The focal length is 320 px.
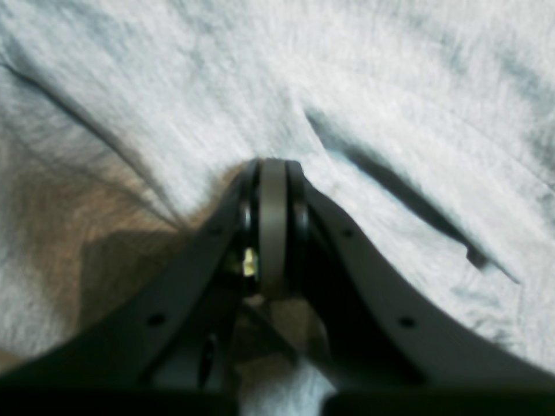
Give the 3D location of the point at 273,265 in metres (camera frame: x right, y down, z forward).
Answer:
(-0.001, 0.016, 0.091)

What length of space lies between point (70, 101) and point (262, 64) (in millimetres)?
58

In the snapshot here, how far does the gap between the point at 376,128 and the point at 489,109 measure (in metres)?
0.05

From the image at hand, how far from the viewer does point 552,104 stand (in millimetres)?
120

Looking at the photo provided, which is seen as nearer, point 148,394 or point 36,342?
point 148,394

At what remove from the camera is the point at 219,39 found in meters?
0.10

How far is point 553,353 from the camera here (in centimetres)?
13.4

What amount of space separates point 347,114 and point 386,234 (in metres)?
0.04

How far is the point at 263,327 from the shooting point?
0.347 feet

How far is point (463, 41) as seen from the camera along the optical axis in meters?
0.11

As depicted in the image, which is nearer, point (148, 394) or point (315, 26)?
point (148, 394)

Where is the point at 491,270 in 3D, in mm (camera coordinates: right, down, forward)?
(81, 24, 119)

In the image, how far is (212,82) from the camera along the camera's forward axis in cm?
10.0

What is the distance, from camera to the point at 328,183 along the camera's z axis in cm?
10.8

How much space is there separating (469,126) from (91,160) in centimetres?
13.3

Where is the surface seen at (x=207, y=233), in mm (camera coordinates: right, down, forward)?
(-18, 6, 81)

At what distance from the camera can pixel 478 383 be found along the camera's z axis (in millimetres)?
47

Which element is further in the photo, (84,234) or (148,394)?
(84,234)

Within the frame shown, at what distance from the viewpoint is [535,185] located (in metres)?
0.12

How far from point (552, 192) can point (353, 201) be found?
84mm
